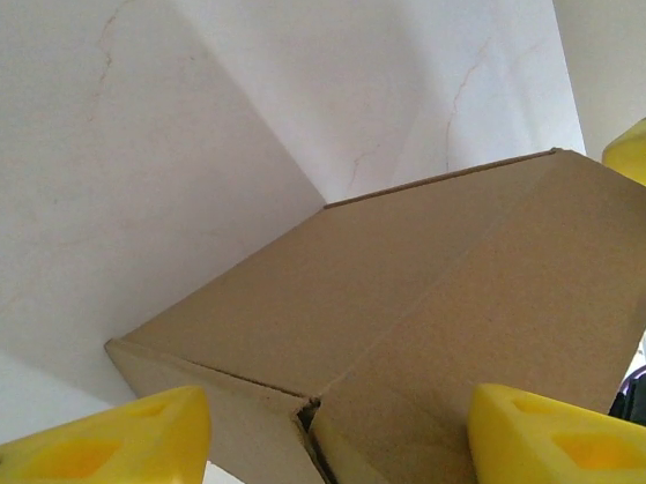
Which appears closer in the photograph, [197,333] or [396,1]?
[197,333]

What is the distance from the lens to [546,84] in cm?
52.0

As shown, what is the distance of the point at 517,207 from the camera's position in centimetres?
14.4

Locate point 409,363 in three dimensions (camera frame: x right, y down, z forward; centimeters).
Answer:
(1.9, 2.7, 10.1)

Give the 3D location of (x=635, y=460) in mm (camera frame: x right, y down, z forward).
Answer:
(45, 31, 64)

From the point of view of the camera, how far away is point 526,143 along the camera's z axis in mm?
478

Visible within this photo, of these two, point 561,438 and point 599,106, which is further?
point 599,106

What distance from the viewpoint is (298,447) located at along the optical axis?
3.77 inches

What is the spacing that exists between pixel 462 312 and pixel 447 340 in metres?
0.01

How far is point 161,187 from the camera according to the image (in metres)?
0.23

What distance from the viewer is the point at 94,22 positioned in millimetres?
213

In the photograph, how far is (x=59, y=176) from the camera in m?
0.20

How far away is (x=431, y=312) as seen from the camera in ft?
0.36

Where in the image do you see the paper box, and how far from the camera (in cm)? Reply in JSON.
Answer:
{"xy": [422, 311], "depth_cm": 11.1}

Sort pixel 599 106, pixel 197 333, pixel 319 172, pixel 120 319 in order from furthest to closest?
pixel 599 106
pixel 319 172
pixel 120 319
pixel 197 333

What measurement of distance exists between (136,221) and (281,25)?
15.4cm

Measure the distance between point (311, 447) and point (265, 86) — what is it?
226 mm

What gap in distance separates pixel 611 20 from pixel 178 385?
679mm
